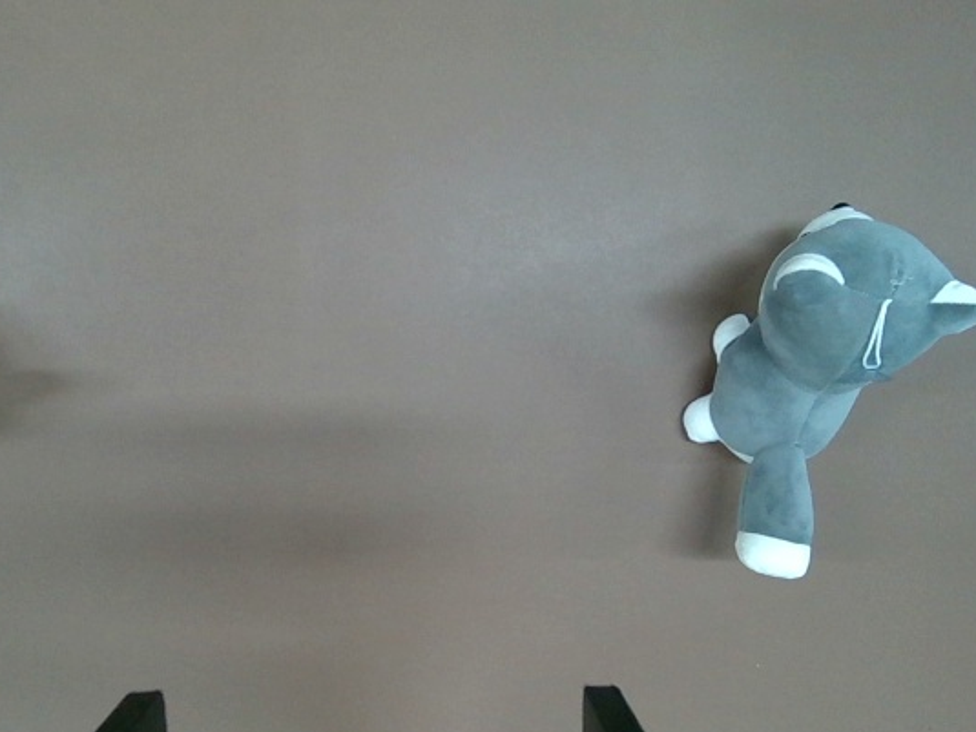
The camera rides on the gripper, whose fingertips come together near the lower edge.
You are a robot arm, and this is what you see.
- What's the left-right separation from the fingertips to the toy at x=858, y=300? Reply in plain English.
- Maybe 0.291 meters right.
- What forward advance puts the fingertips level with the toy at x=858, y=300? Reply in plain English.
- 0.294 meters or so.
